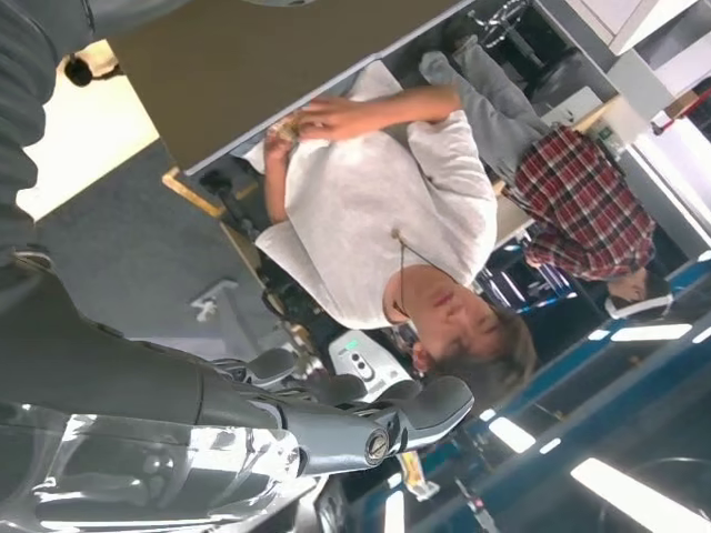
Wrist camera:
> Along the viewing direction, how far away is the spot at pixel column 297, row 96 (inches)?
10.3 in
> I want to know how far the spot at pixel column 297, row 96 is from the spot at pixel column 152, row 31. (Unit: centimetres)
14.5 cm
